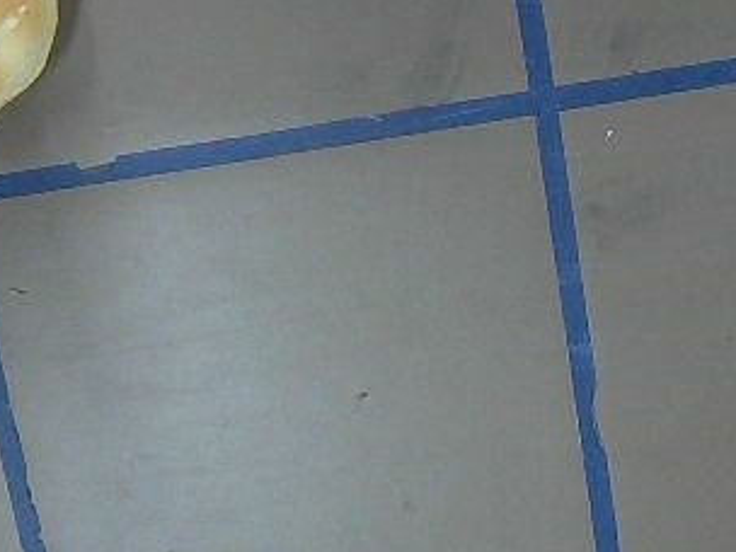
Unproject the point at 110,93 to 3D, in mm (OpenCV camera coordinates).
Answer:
(-102, -74, 465)

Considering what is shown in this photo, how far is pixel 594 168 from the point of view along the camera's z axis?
1.454 ft

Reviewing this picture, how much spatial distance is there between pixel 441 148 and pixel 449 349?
0.084 metres

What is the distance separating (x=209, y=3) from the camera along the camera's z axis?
45.1 cm

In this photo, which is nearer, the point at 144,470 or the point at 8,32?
the point at 8,32

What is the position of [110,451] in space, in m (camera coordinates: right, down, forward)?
(-0.108, 0.074, 0.496)

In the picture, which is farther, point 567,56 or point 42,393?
point 42,393

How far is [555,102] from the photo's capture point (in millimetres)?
440

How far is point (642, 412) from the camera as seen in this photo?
1.514 feet

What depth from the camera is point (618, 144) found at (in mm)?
440

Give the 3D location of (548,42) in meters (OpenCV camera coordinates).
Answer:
(0.071, -0.093, 0.435)

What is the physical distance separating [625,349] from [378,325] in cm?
10.3

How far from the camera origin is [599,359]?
45.9 centimetres

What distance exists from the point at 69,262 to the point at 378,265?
0.418ft

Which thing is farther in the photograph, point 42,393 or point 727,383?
point 42,393

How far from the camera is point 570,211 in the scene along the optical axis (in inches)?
17.65

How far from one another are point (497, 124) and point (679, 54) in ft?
0.254

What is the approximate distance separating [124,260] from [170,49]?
89 mm

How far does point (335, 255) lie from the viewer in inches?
18.31

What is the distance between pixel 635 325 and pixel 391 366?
10.3cm

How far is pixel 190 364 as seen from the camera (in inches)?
19.02
